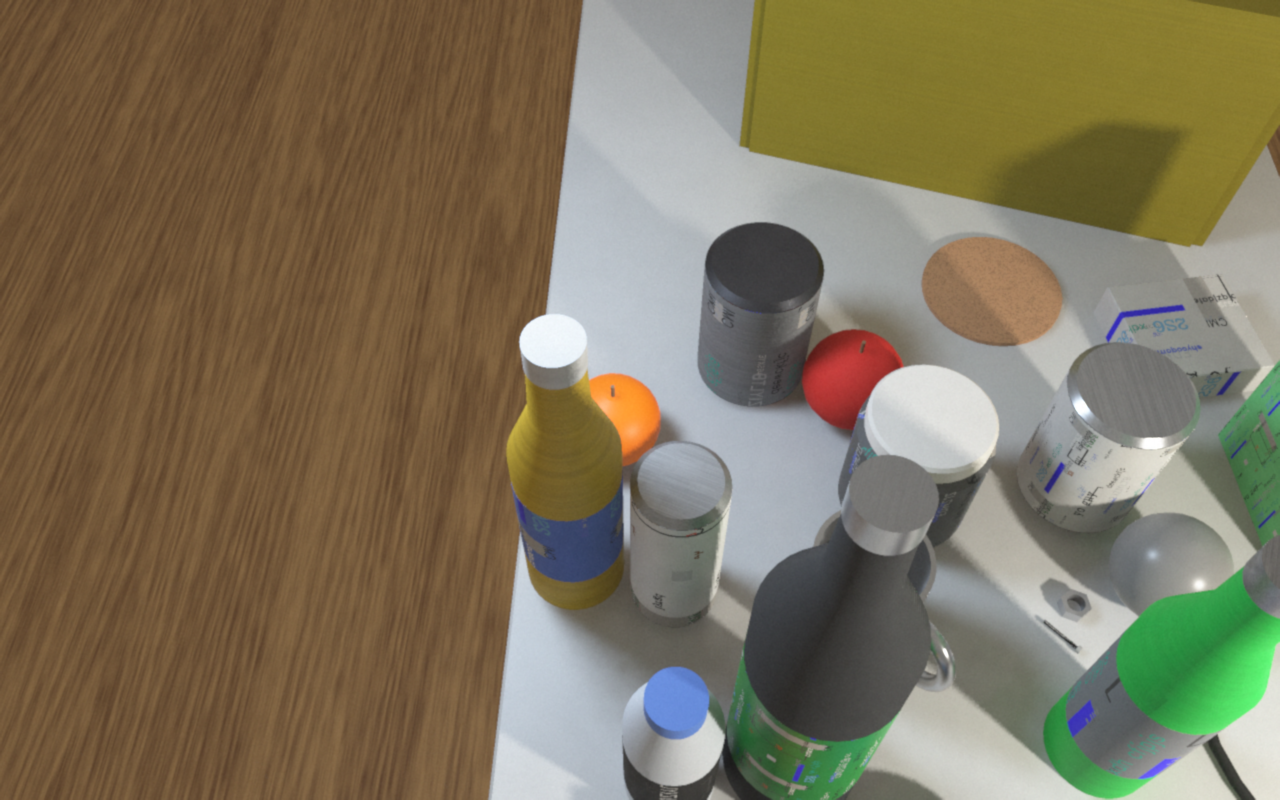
Input: How far from the nut @ 1079,600 is the can @ 758,312 (cm)?
Output: 26.2 centimetres
Input: For the nut @ 1079,600 and the bottle @ 566,471, how much farther from the camera is the first (cm)?
Output: 12.6 centimetres
Input: depth of the can @ 758,312
Answer in cm.
Output: 66.2 centimetres
